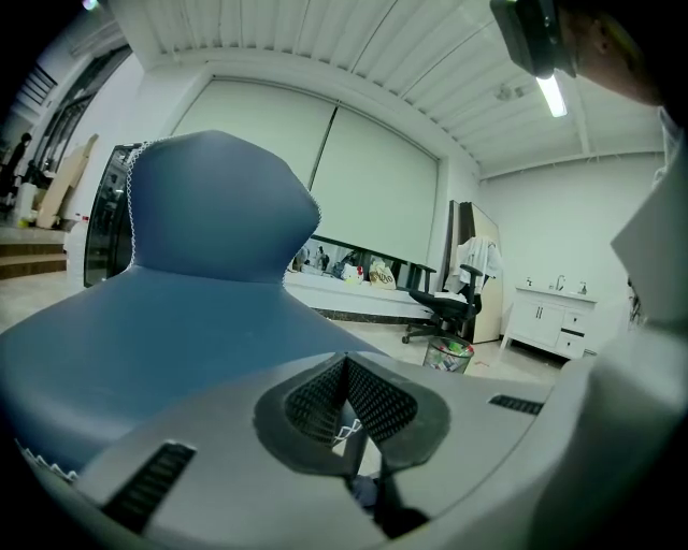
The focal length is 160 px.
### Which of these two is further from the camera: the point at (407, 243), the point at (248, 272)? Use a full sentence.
Of the point at (407, 243) and the point at (248, 272), the one farther from the camera is the point at (407, 243).

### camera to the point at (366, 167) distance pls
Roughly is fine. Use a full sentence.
The point at (366, 167) has a depth from the camera of 1.7 meters.

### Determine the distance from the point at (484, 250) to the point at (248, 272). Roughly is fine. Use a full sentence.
The direct distance between the point at (484, 250) and the point at (248, 272) works out to 1.9 meters.

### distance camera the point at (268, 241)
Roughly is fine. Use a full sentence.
The point at (268, 241) appears at a camera distance of 0.4 meters.

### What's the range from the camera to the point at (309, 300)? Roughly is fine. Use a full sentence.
The depth at the point at (309, 300) is 1.5 meters.

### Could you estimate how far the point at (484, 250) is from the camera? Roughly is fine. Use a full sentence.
The depth of the point at (484, 250) is 1.3 meters.

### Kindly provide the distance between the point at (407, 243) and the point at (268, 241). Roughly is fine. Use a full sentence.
The segment joining the point at (407, 243) and the point at (268, 241) has a length of 2.0 meters.

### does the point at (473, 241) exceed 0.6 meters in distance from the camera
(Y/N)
Y.

